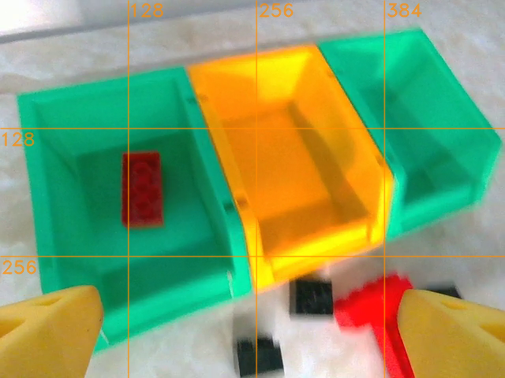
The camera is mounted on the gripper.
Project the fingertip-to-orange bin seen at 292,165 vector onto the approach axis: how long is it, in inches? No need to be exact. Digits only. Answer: 9
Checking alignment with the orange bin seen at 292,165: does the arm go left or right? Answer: right
